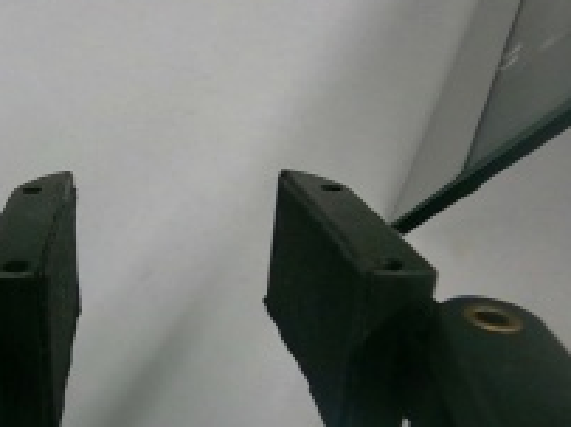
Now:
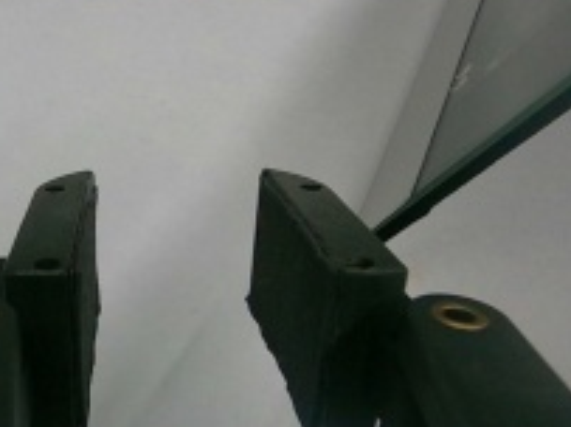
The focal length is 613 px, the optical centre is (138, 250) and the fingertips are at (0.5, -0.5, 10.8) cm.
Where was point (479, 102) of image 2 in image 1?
[531, 82]
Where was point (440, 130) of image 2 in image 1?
[490, 108]
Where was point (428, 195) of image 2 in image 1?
[479, 172]
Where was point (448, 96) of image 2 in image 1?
[497, 75]
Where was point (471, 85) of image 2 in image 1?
[521, 64]
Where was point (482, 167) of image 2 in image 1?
[533, 146]
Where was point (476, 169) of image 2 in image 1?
[528, 148]
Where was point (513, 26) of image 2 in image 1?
[565, 6]
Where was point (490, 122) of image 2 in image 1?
[543, 101]
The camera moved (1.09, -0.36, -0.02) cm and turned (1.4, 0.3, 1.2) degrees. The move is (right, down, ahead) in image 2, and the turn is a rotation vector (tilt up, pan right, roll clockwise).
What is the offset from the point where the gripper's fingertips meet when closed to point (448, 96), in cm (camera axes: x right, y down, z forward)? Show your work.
Match in image 1: (497, 75)
Lens distortion: small
Without the rotation = (497, 75) rotated by (-1.4, -0.3, -1.2) degrees = (487, 84)
Parallax in x = 487 − 448 = 39 px
Pixels from centre = 487 − 138 = 349 px
Depth = (focal length × move right − pixels from centre × move ahead) / parallax = (613 × 1.09 − 349 × (-0.02)) / 39 = (668.17 − (-6.98)) / 39 = 675.15 / 39 = 17.3 cm
Right of the camera = (x − centre x) × depth / focal length = (448 − 138) × 17.3 / 613 = 8.7 cm
Down from the camera = (y − centre y) × depth / focal length = (96 − 250) × 17.3 / 613 = -4.3 cm
Offset = (right, down, depth) − fingertips = (8.7, -4.3, 17.3) − (0.5, -0.5, 10.8) = (8.2, -3.8, 6.5) cm
Would the fingertips close on that exact spot? no
